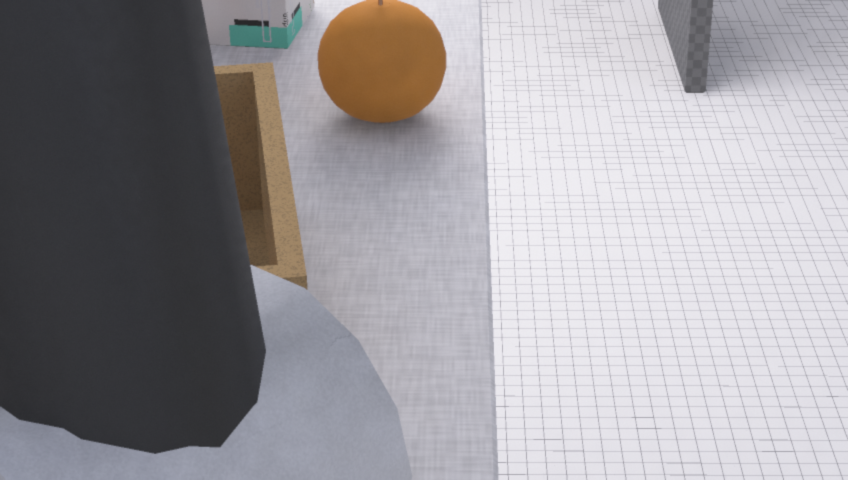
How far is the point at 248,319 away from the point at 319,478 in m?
0.039

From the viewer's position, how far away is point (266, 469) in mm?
326

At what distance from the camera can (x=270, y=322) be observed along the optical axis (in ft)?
1.136

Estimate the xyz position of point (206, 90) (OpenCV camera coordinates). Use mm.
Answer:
(-44, -30, 307)

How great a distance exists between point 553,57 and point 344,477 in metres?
2.210

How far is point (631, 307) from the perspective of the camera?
5.997 ft

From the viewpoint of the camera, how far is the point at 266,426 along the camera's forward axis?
1.080 ft

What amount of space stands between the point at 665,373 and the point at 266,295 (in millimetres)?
1392

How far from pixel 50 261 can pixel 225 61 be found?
633 mm

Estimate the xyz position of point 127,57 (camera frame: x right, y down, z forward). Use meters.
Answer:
(-0.055, -0.034, 0.285)

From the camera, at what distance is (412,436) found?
58.6 cm

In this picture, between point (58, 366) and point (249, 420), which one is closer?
point (58, 366)

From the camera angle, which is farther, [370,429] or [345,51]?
[345,51]

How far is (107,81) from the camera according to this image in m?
0.284

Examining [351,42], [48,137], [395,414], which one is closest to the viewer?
[48,137]

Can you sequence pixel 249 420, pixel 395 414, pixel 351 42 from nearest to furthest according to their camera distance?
pixel 249 420
pixel 395 414
pixel 351 42

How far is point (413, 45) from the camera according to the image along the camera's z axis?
0.799m

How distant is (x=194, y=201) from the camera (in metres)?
0.304

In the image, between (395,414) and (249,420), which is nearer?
(249,420)

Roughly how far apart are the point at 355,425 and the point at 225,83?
391 millimetres

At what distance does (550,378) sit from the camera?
5.576ft

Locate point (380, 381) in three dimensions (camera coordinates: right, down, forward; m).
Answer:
(-0.010, 0.032, 0.351)

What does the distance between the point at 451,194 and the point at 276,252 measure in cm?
21.4
